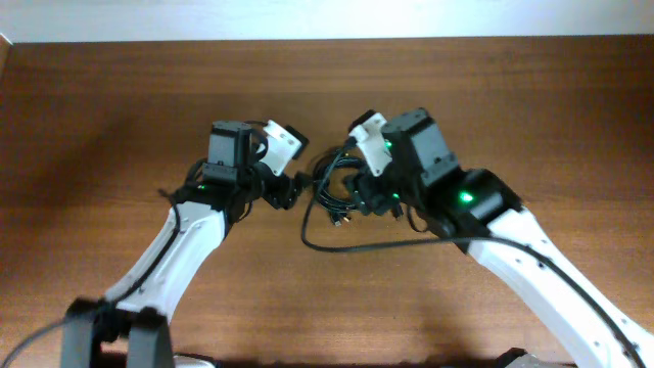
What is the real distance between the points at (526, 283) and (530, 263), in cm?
2.0
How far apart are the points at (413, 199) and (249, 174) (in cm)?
27.2
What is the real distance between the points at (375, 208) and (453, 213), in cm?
17.6
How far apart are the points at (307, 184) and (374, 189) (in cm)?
20.7
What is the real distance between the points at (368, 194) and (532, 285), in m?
0.253
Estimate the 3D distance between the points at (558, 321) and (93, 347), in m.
0.452
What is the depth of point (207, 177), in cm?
65.5
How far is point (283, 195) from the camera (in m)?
0.752
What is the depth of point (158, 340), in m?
0.422
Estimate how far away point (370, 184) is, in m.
0.637
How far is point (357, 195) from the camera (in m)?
0.655
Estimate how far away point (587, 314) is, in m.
0.420
